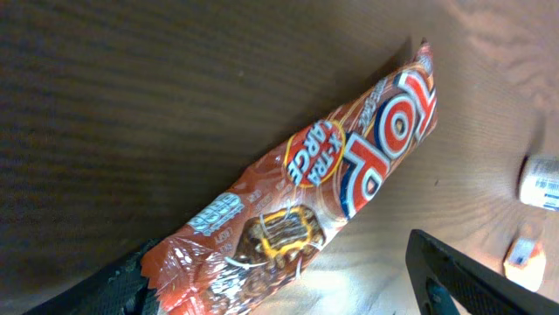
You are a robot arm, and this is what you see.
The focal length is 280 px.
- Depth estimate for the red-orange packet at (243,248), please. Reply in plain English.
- It's about 9.6 cm away.
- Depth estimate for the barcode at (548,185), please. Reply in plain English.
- It's about 34.7 cm away.
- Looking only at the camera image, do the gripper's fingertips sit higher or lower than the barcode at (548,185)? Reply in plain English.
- The gripper's fingertips are lower in the camera image.
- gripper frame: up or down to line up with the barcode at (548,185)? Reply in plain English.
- Go down.
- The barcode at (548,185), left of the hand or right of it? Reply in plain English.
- right
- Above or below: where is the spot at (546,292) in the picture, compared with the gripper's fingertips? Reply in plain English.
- The spot at (546,292) appears below the gripper's fingertips in the picture.
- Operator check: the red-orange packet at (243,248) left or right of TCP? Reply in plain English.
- Confirmed: left.
